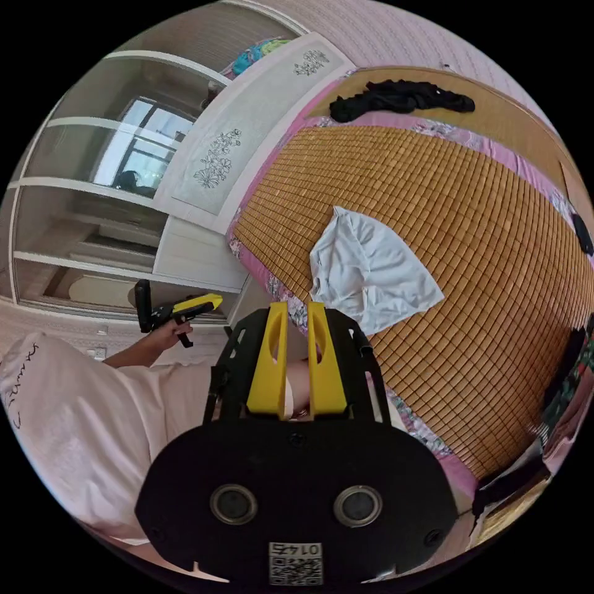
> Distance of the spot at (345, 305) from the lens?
Approximately 0.476 meters.
